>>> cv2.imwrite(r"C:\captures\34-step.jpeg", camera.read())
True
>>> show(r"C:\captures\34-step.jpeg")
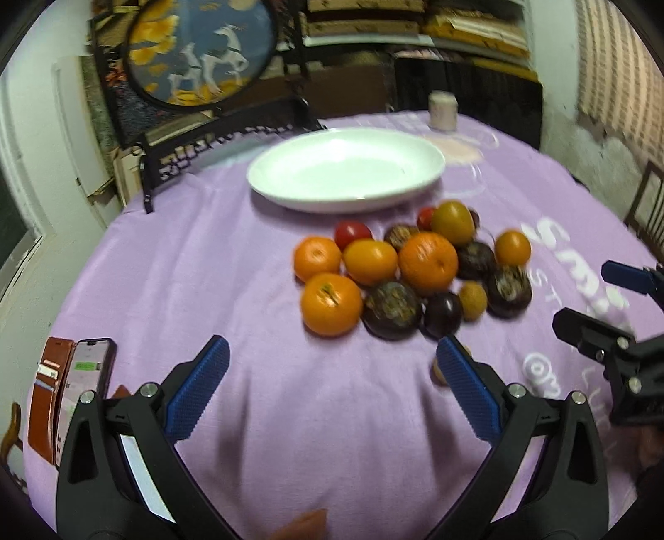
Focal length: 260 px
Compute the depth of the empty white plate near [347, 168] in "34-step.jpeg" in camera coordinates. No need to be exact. 34cm
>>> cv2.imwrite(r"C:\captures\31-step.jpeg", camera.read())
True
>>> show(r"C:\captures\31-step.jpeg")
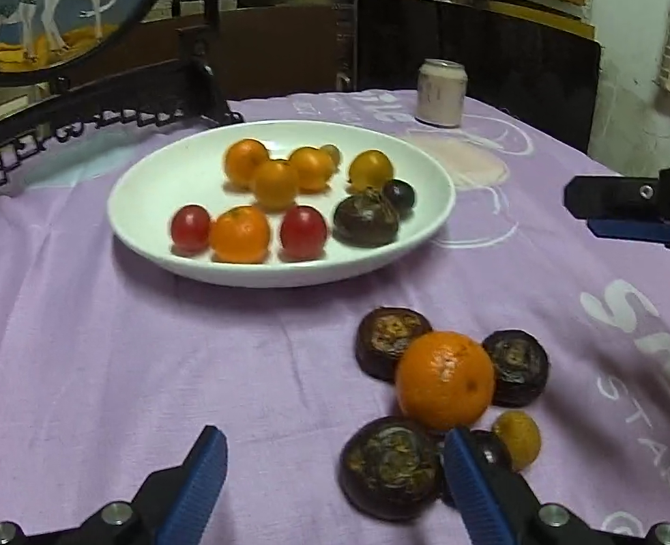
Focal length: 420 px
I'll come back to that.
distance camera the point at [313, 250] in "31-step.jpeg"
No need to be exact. 25cm
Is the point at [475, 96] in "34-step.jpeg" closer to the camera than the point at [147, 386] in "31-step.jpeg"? no
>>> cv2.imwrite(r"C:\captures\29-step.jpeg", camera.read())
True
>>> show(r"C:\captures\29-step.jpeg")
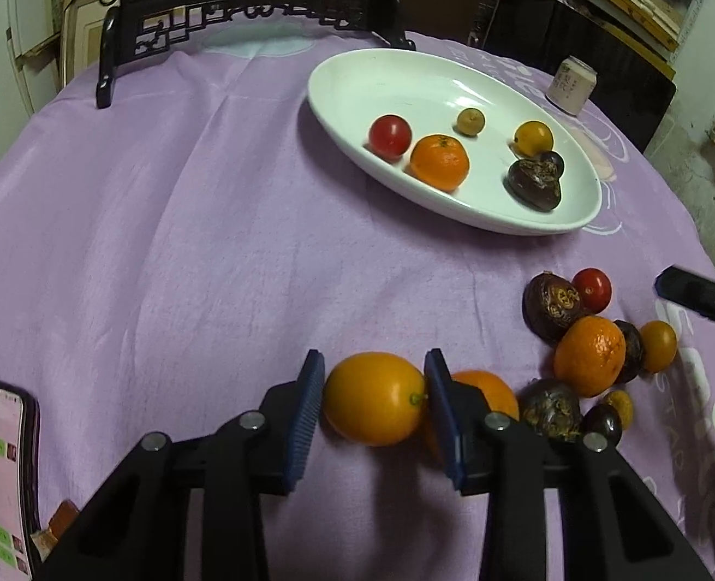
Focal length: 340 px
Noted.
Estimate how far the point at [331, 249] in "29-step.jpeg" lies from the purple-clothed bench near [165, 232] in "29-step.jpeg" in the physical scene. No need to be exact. 9cm
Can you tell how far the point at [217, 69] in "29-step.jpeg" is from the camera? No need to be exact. 27cm
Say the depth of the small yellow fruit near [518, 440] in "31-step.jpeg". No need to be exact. 15cm
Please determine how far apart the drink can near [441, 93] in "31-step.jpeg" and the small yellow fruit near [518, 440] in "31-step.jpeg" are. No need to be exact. 48cm
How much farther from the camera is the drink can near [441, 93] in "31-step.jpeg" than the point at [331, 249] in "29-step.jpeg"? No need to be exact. 34cm
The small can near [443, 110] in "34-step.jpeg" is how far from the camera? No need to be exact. 44cm
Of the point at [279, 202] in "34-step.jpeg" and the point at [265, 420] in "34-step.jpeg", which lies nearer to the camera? the point at [265, 420] in "34-step.jpeg"
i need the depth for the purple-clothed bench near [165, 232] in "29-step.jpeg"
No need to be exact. 16cm
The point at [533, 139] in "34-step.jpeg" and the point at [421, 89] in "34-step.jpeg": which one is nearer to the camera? the point at [533, 139] in "34-step.jpeg"
